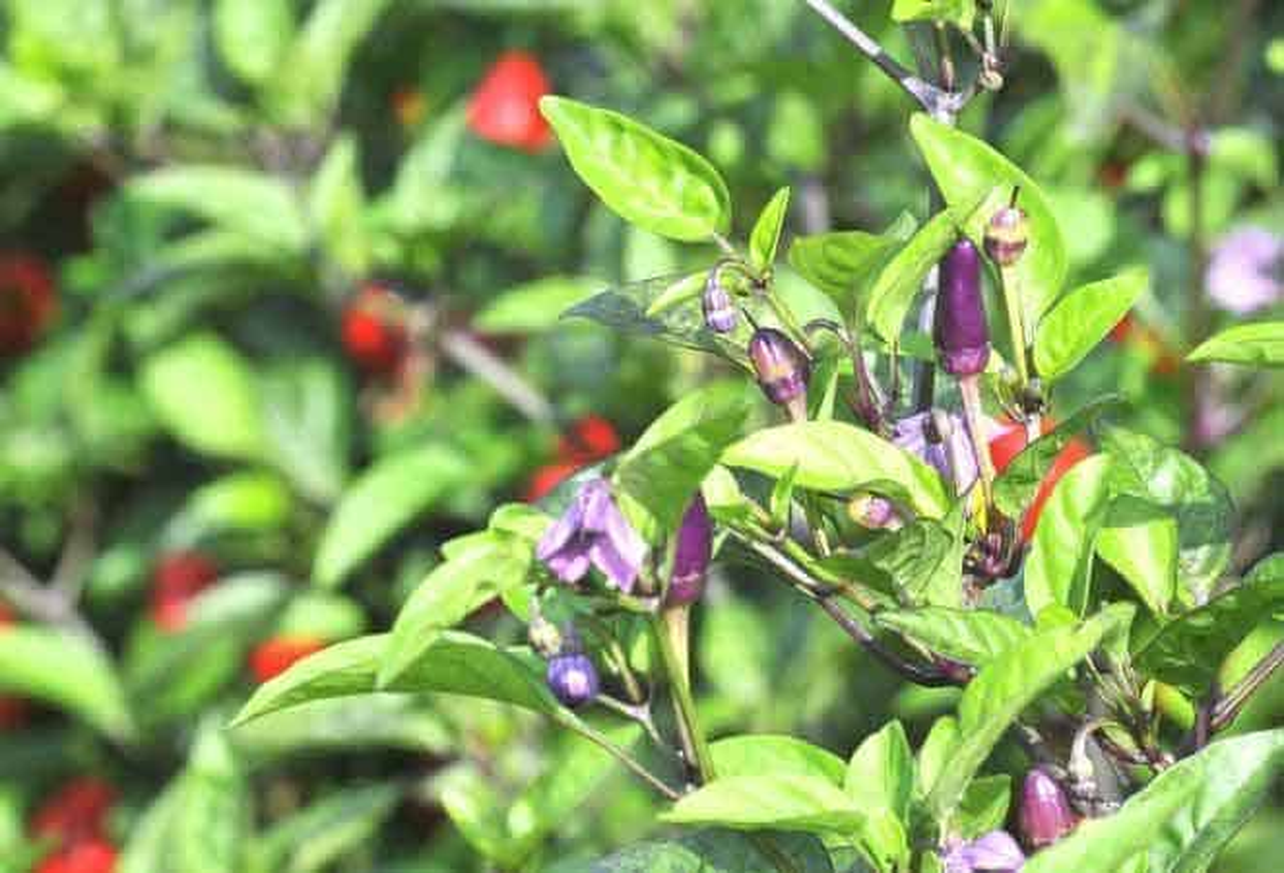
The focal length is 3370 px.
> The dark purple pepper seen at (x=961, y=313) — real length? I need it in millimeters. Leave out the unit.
22
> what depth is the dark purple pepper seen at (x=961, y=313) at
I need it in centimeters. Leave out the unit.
54
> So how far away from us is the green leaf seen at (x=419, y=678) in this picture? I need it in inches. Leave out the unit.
21
